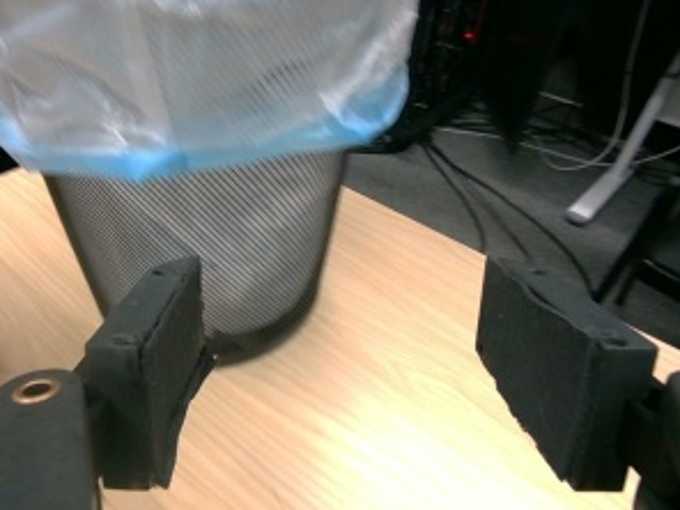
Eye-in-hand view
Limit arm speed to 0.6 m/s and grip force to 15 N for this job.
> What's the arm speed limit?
0.6 m/s
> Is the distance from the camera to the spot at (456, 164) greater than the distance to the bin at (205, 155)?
Yes.
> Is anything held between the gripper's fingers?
No, there is nothing held between the fingers.
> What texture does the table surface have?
Light wood grain.
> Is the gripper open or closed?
It's open.
